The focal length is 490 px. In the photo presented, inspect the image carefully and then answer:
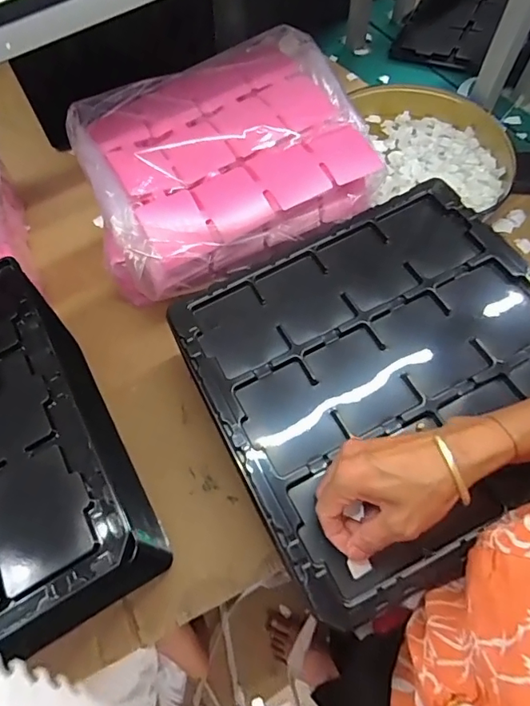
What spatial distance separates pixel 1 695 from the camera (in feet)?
0.804

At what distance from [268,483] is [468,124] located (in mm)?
702

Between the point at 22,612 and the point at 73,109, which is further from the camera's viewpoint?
the point at 73,109

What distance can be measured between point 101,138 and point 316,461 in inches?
19.68

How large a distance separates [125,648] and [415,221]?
588mm

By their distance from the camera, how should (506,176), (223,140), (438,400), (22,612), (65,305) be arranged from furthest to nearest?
(506,176)
(65,305)
(223,140)
(438,400)
(22,612)

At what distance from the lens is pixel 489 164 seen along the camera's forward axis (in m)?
0.819

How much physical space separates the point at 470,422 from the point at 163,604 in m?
0.401

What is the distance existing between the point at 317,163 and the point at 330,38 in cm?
56.9

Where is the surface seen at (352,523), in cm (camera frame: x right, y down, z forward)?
(6.6, 13.7, 46.9)

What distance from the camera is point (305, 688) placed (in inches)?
48.79

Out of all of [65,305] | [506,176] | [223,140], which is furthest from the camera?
[506,176]

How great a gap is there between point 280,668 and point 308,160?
110.7 centimetres

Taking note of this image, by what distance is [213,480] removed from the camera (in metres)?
0.656

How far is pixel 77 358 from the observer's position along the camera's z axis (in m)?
0.671

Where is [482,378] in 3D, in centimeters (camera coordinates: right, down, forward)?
(20.5, 1.4, 53.5)

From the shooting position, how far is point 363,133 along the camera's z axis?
63.9 cm

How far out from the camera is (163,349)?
691 millimetres

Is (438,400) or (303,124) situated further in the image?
(303,124)

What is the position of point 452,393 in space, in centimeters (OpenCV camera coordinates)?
(17.3, 2.9, 52.7)

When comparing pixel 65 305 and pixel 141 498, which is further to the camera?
pixel 65 305

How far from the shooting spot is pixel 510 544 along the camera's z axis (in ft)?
1.222

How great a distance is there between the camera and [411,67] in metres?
0.936
